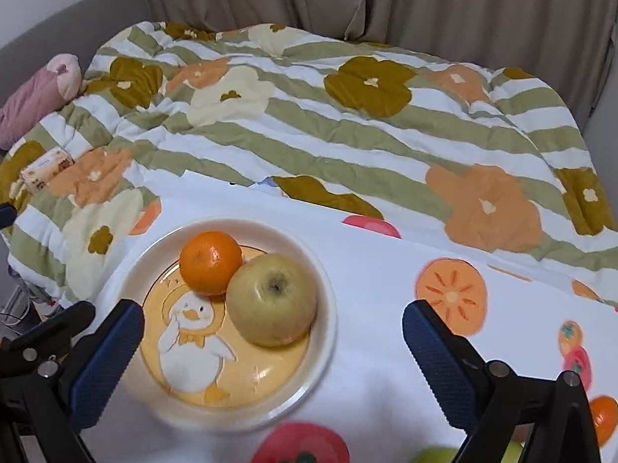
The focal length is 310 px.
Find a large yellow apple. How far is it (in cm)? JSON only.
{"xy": [271, 294], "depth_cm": 21.1}
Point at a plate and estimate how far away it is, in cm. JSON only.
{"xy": [202, 377], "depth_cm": 22.9}
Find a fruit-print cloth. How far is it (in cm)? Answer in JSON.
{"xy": [374, 397], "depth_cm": 20.7}
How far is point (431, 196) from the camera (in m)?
0.53
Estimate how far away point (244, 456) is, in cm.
18.8
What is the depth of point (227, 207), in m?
0.36
